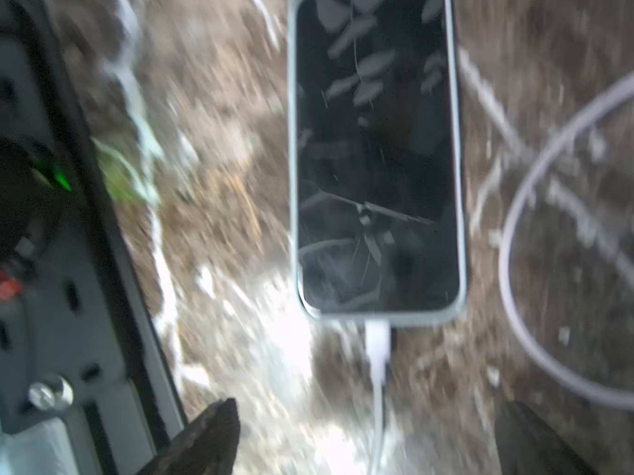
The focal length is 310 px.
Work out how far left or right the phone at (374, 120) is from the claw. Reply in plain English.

Lining my fingers up with the phone at (374, 120) takes a sideways move of 0.5 cm to the right.

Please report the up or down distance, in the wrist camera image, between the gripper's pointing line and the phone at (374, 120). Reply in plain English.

The end-effector-frame vertical offset from the gripper line to the phone at (374, 120) comes out to 6.7 cm up.

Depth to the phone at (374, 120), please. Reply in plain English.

The z-distance from the camera to the phone at (374, 120) is 14.3 cm.

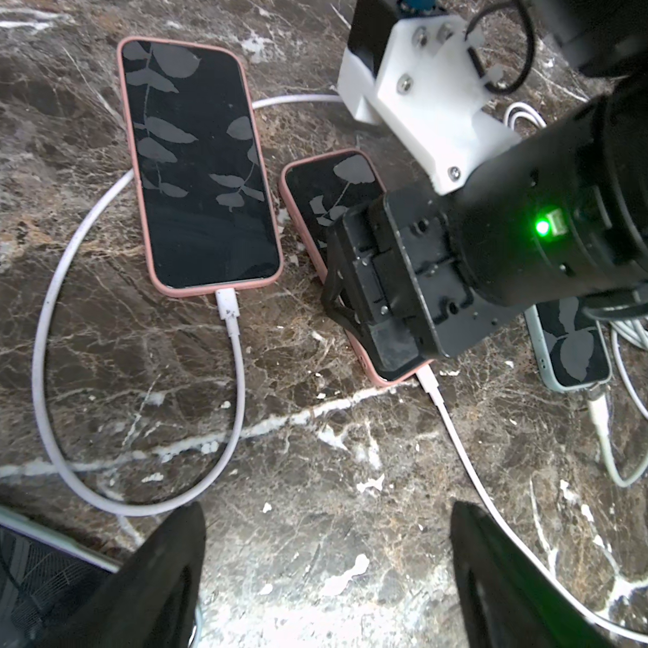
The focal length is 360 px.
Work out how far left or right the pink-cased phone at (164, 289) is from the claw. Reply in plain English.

Lining my fingers up with the pink-cased phone at (164, 289) takes a sideways move of 8.4 cm to the left.

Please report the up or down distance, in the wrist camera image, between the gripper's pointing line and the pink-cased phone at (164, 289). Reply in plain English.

The end-effector-frame vertical offset from the gripper line to the pink-cased phone at (164, 289) comes out to 1.3 cm up.

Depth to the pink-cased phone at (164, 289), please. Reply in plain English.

The z-distance from the camera to the pink-cased phone at (164, 289) is 19.0 cm.

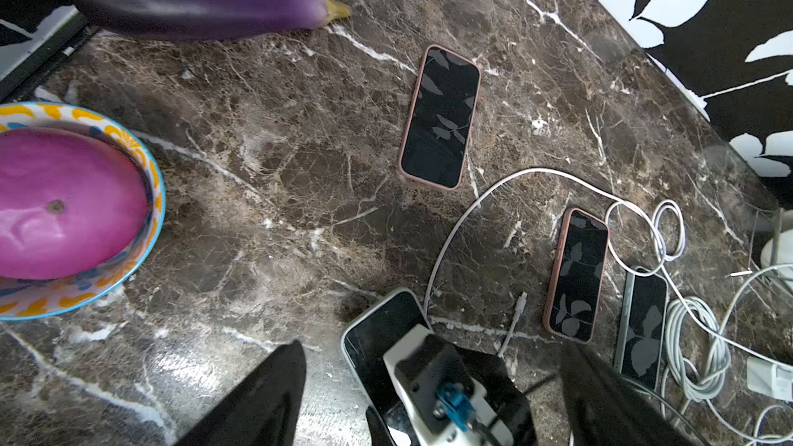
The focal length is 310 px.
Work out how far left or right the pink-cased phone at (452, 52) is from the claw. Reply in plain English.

Lining my fingers up with the pink-cased phone at (452, 52) takes a sideways move of 2.7 cm to the right.

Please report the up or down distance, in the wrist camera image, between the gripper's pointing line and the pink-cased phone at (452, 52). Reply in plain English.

The end-effector-frame vertical offset from the gripper line to the pink-cased phone at (452, 52) comes out to 5.1 cm up.

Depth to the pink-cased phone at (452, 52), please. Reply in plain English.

The z-distance from the camera to the pink-cased phone at (452, 52) is 37.7 cm.

